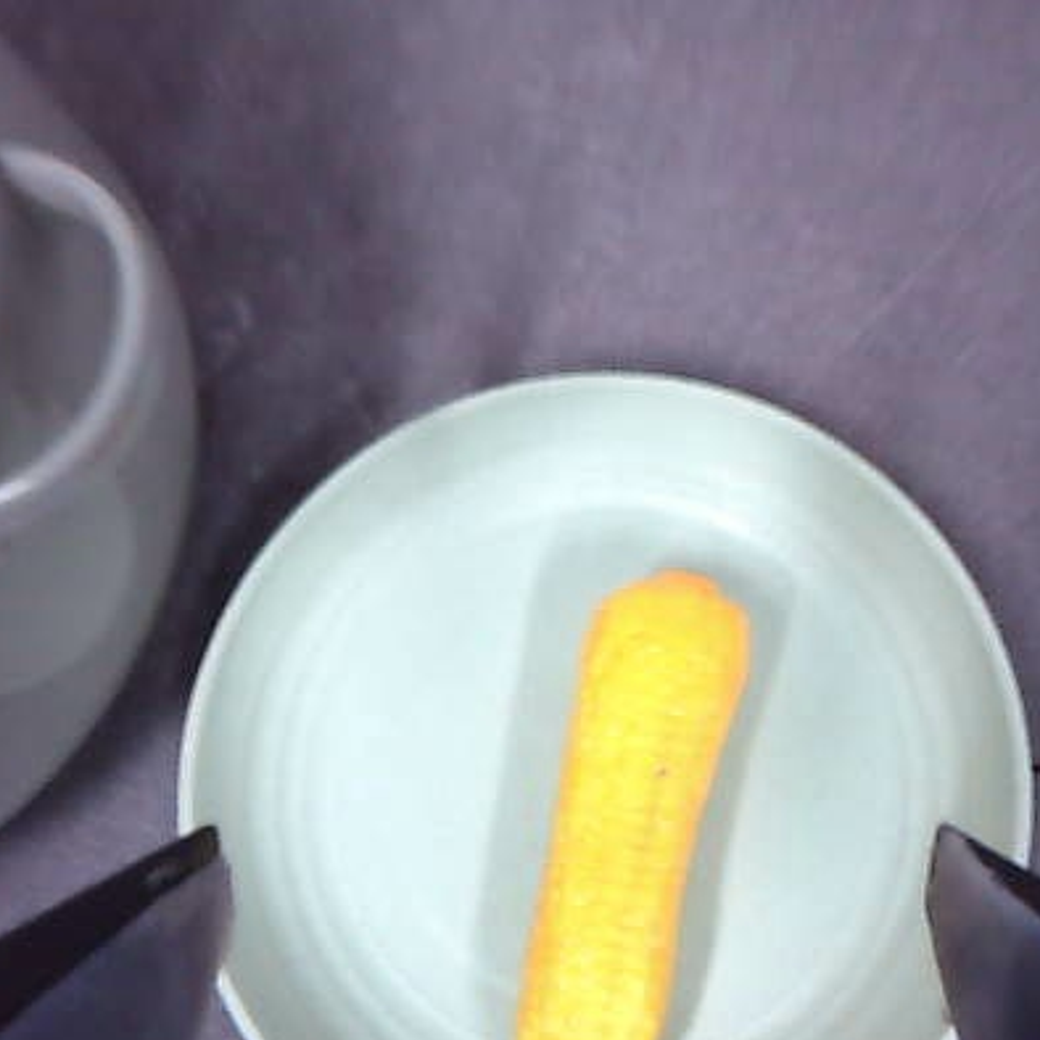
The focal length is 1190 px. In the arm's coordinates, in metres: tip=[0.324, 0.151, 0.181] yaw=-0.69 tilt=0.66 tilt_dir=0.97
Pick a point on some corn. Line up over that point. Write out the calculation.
Corn: pixel (626, 856)
Going straight down, the gripper lands at: (615, 917)
Error right in the picture ≈ 0.003 m
Error up in the picture ≈ 0.013 m
Picture right, in the arm's axes = (cos(yaw), sin(yaw)) = (cos(-0.69), sin(-0.69)) = (0.771, -0.637)
Picture up, in the arm's axes = (-sin(yaw), cos(yaw)) = (0.637, 0.771)
Move = error right × picture right + error up × picture up = 0.003 × (0.771, -0.637) + 0.013 × (0.637, 0.771) = (0.011, 0.008) m
Goal = tip + move = (0.324, 0.151) + (0.011, 0.008) = (0.335, 0.159) m
Length of the move = √(0.011² + 0.008²) = 0.014 m
Lined up before moving (within 0.02 m)? 0.014 < 0.02, so yes
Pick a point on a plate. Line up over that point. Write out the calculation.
Plate: pixel (376, 684)
Going straight down, the gripper lands at: (615, 917)
Error right in the picture ≈ -0.064 m
Error up in the picture ≈ 0.061 m
Picture right, in the arm's axes = (cos(yaw), sin(yaw)) = (cos(-0.69), sin(-0.69)) = (0.771, -0.637)
Picture up, in the arm's axes = (-sin(yaw), cos(yaw)) = (0.637, 0.771)
Move = error right × picture right + error up × picture up = -0.064 × (0.771, -0.637) + 0.061 × (0.637, 0.771) = (-0.010, 0.088) m
Goal = tip + move = (0.324, 0.151) + (-0.010, 0.088) = (0.314, 0.239) m
Length of the move = √((-0.010)² + 0.088²) = 0.089 m
Lined up before moving (within 0.02 m)? 0.089 ≥ 0.02, so no
